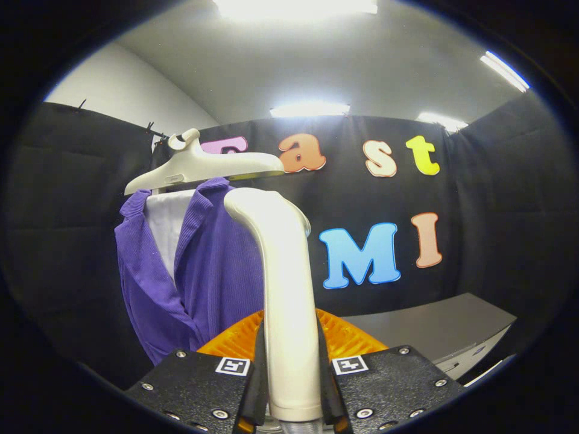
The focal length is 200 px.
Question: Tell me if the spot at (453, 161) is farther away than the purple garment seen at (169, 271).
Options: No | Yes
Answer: Yes

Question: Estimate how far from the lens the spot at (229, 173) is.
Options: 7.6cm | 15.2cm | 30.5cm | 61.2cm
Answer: 30.5cm

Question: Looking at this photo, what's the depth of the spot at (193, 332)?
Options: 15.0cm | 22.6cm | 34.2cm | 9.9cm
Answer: 22.6cm

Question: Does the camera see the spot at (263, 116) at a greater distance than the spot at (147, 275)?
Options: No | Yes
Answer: Yes

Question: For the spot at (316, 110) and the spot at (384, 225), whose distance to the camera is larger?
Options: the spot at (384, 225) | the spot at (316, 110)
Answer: the spot at (316, 110)

